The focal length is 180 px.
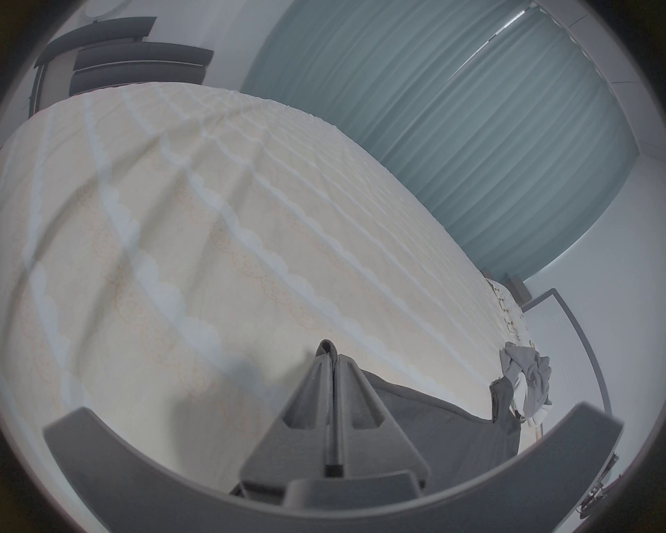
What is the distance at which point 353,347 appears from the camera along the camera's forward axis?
0.454 ft

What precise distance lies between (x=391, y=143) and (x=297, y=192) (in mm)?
1295

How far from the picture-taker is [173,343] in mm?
72

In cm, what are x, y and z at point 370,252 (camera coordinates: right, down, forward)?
(5.3, -1.9, 24.1)

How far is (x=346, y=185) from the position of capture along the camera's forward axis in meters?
0.342

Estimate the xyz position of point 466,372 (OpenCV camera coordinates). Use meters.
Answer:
(0.214, 0.170, 0.219)

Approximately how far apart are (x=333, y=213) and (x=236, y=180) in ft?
0.427

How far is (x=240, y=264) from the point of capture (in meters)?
0.123

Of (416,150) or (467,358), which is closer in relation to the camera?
(467,358)

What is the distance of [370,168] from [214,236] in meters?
0.686

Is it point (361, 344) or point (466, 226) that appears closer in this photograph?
point (361, 344)

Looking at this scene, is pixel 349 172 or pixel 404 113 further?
pixel 404 113

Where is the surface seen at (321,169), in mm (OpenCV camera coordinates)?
(-20, -187, 321)

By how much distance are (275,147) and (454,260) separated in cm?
68.4

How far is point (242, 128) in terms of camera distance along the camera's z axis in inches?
9.93

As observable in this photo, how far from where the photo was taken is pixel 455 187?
3.602 feet

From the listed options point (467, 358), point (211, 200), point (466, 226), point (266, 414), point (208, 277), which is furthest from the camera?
point (466, 226)

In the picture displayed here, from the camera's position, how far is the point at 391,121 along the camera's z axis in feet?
3.400

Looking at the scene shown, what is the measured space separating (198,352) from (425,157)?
1.497 metres

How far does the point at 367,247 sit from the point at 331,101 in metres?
1.520

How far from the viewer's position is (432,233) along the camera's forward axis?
1.979 ft

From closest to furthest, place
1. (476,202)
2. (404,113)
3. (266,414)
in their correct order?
1. (266,414)
2. (404,113)
3. (476,202)

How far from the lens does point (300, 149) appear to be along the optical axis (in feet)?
1.072
